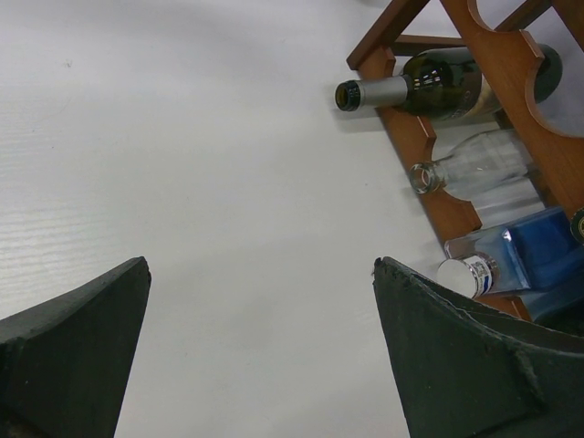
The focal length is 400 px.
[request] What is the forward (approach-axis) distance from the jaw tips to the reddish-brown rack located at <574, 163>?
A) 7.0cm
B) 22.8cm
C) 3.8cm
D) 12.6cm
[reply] D
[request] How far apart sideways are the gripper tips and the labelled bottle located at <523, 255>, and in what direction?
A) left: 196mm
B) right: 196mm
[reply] B
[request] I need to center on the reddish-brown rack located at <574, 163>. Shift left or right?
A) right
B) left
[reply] A
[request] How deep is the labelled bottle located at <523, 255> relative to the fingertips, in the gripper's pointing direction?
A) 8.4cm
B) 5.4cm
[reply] A
